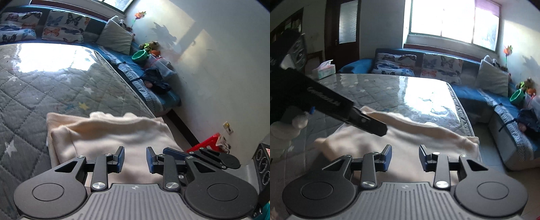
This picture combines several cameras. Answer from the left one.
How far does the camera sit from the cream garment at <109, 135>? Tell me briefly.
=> The camera sees the cream garment at <109, 135> at a depth of 201 millimetres.
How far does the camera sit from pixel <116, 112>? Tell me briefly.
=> The camera sees pixel <116, 112> at a depth of 284 millimetres.
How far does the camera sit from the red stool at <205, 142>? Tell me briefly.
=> The camera sees the red stool at <205, 142> at a depth of 1311 millimetres.
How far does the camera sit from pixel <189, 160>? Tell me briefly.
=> The camera sees pixel <189, 160> at a depth of 91 millimetres.
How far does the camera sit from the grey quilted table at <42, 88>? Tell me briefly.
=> The camera sees the grey quilted table at <42, 88> at a depth of 198 millimetres.
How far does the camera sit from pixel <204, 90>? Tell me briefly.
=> The camera sees pixel <204, 90> at a depth of 1580 millimetres.
